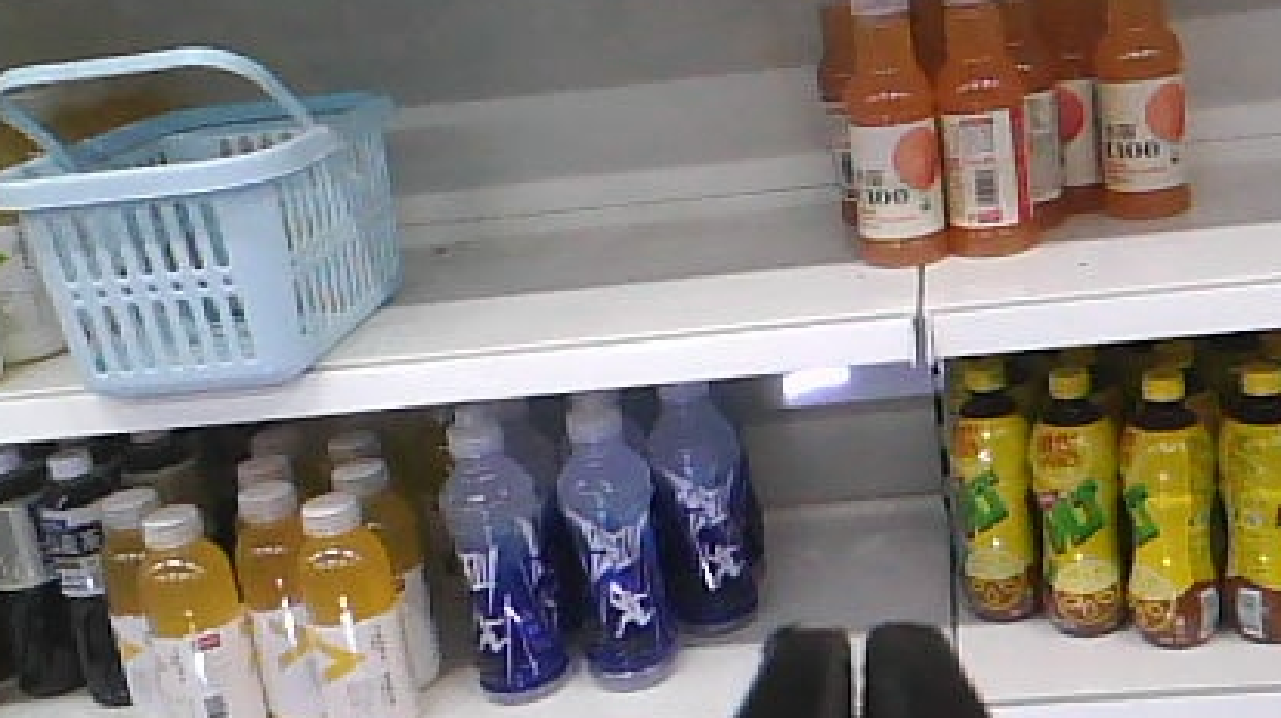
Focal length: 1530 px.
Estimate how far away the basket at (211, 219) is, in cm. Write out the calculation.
Real span ≈ 24.9 cm
Endpoints: (22, 231), (390, 208)
Span in pixels = √((390 − 22)² + (231 − 208)²) = 369 px
Distance from the camera = focal length × real span / span in pixels = 1530 × 24.9 / 369 = 103.2 cm
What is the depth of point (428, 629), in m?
1.167
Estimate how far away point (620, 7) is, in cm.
127.7
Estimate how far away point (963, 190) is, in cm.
107.7
